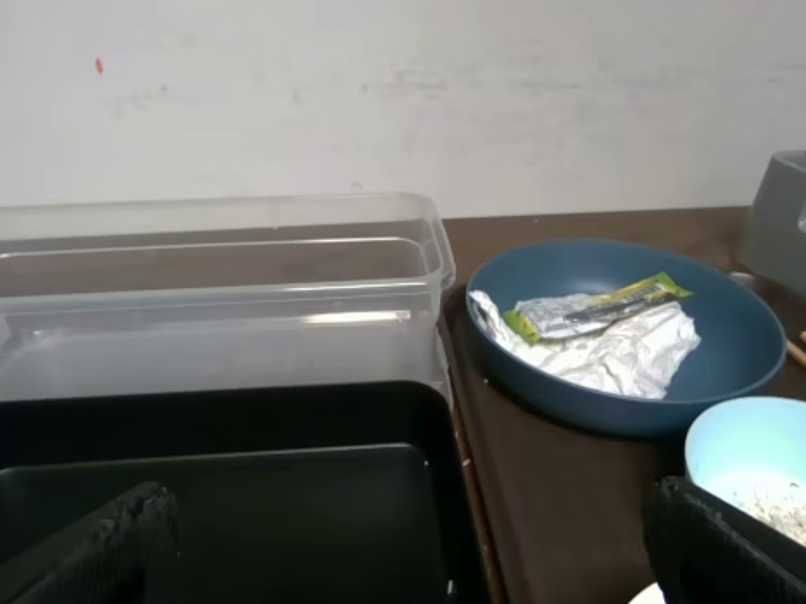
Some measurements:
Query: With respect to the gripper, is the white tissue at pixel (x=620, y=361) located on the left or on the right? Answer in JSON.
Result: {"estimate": "right"}
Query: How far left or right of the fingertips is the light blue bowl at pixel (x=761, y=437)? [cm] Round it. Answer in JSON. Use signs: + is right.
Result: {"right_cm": 19}
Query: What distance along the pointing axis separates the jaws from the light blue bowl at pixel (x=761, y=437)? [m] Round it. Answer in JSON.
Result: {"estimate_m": 0.17}
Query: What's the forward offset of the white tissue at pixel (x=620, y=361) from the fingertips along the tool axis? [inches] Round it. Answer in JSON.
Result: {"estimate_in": 9}
